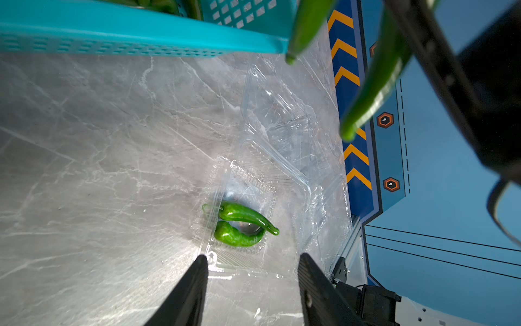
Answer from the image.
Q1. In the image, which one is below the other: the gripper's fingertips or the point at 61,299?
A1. the point at 61,299

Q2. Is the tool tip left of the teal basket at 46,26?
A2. no

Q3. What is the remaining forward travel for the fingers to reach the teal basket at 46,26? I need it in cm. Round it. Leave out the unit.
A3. 1

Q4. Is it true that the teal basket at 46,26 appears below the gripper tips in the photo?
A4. no

